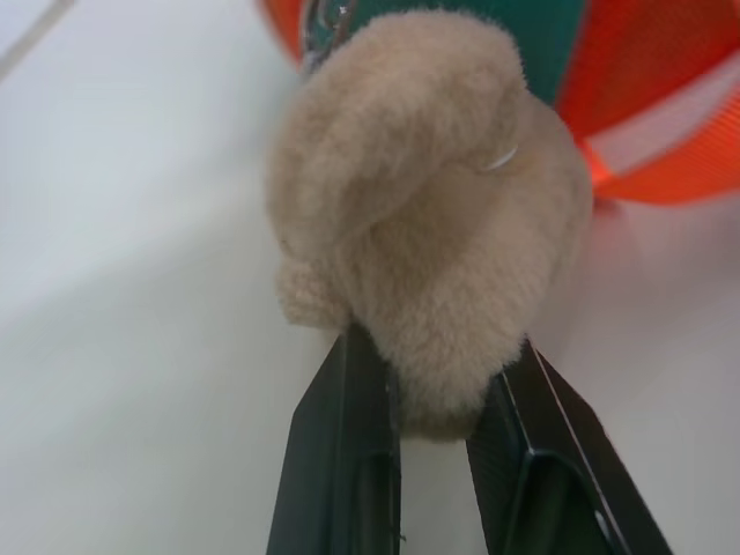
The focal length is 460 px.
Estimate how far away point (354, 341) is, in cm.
7.0
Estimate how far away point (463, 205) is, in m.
0.07
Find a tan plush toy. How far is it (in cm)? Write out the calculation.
Location: (428, 220)
Endpoints: (345, 328), (515, 45)
Span in the image = √((515 − 345)² + (328 − 45)²) = 330 px
Physical span ≈ 5.1 cm
Depth = focal length × physical span / span in the image = 460 × 5.1 / 330 = 7.1 cm
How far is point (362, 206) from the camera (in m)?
0.06
